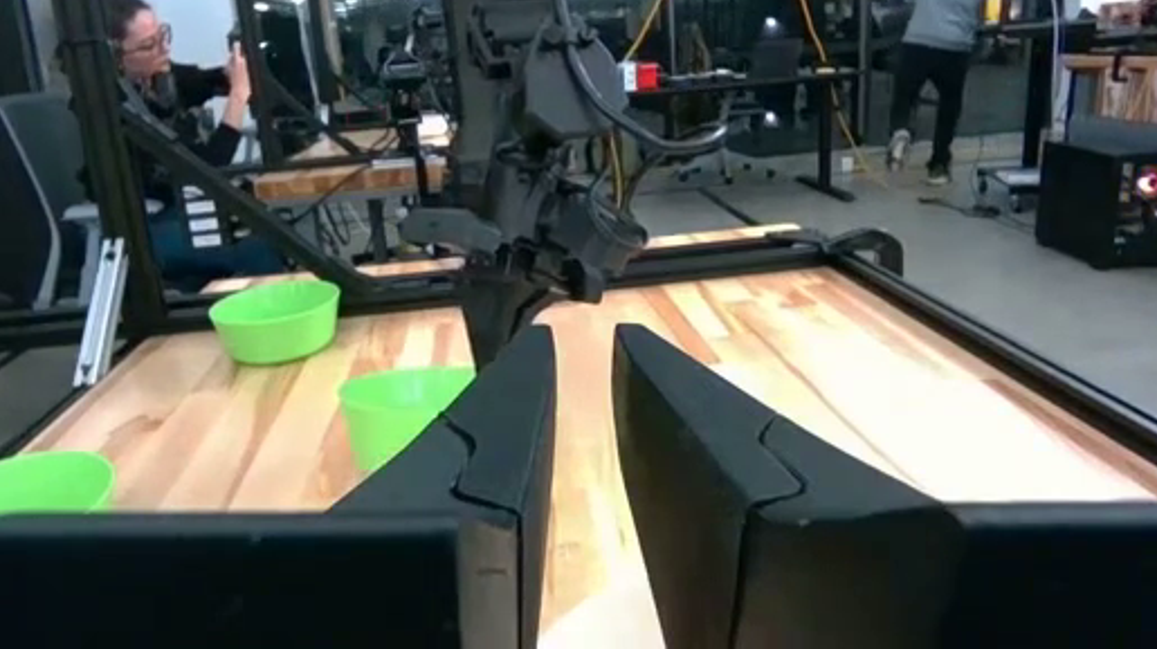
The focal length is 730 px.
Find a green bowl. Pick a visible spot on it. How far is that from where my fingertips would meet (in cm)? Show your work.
Where the fingertips would meet: at (597, 366), depth ≈ 10.9 cm
Green bowl: at (268, 324), depth ≈ 64.2 cm
Ahead = object depth − fingertip depth = 64.2 − 10.9 = 53.3 cm
Right of the fingertips ≈ -23.7 cm
Down from the fingertips ≈ 5.4 cm
Total distance = √(ahead² + right² + down²) = √(53.3² + (-23.7)² + 5.4²) = 58.6 cm
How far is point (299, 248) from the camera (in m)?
0.75
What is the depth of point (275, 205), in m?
1.69
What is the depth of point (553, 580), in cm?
36.5
